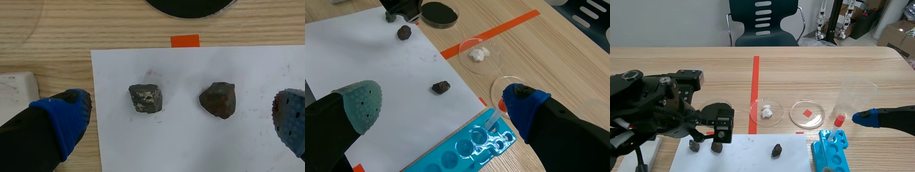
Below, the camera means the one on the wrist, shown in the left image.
<question>How far apart, point to point, are the grey mineral seen at (x=145, y=98) and the brown mineral seen at (x=218, y=99)? Round it. Say it as you would aloud.</question>
<answer>Five centimetres</answer>
<question>I want to know how far the brown mineral seen at (x=218, y=99) is from the camera. Round it. Say it as you would aloud.</question>
<answer>Fifteen centimetres</answer>
<question>Verify: width of the brown mineral seen at (x=218, y=99) > 3.6 centimetres?</question>
<answer>No</answer>
